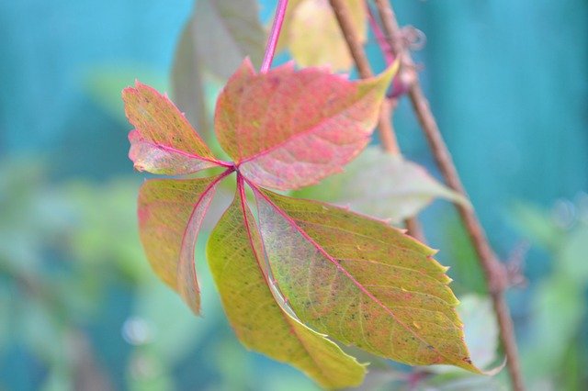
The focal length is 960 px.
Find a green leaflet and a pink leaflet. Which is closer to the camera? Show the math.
Green leaflet: at (361, 281), depth ~ 26.2 cm
Pink leaflet: at (296, 122), depth ~ 23.7 cm
Comparison: 23.7 < 26.2
Answer: pink leaflet
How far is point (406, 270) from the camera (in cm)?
26.0
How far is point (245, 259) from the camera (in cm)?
27.7
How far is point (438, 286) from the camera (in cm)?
25.9
